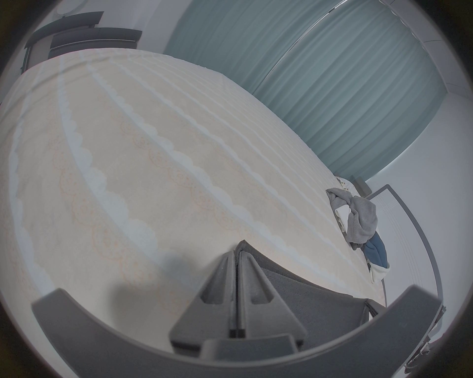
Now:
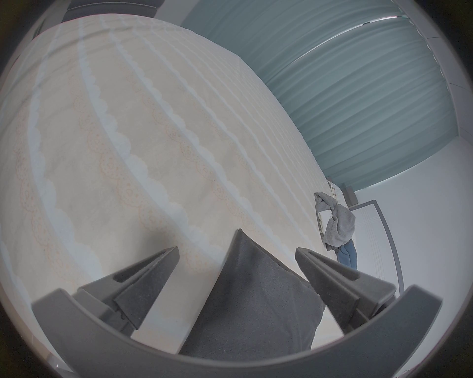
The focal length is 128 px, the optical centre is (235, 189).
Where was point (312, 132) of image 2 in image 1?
[309, 132]
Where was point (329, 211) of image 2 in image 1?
[346, 206]
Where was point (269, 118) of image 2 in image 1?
[260, 121]
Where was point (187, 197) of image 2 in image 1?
[156, 212]
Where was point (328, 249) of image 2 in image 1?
[354, 248]
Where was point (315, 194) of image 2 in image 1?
[327, 191]
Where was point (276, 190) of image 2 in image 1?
[280, 191]
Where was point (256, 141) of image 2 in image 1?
[248, 142]
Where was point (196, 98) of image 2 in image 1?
[172, 107]
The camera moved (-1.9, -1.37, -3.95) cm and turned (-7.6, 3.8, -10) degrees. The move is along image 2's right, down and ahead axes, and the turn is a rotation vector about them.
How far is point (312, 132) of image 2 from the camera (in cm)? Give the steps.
Match in image 1: (309, 132)
Lens distortion: too large to triangulate
Estimated depth ≈ 120.8 cm
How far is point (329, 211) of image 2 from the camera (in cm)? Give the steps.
Match in image 1: (346, 206)
Lens distortion: too large to triangulate
Estimated depth ≈ 41.5 cm
